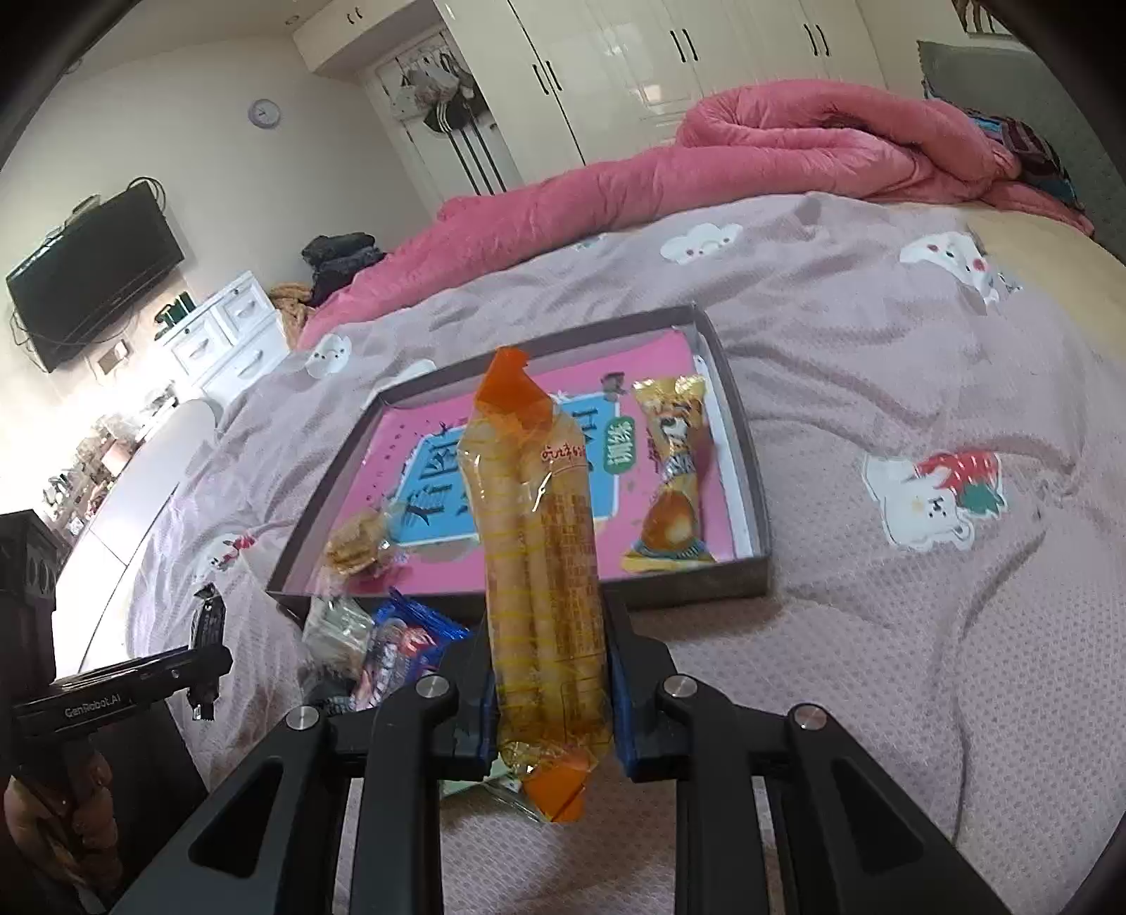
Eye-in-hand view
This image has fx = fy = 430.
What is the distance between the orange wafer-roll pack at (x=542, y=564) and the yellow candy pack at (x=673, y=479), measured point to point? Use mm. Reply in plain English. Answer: The estimated distance from the yellow candy pack at (x=673, y=479) to the orange wafer-roll pack at (x=542, y=564) is 109 mm.
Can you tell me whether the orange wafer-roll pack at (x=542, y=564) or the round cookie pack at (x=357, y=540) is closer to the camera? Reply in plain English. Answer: Between the round cookie pack at (x=357, y=540) and the orange wafer-roll pack at (x=542, y=564), the nearer to the camera turns out to be the orange wafer-roll pack.
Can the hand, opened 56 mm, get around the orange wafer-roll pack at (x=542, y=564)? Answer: Yes
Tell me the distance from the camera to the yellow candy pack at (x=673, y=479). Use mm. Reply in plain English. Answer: Measured from the camera, the yellow candy pack at (x=673, y=479) is 184 mm away.
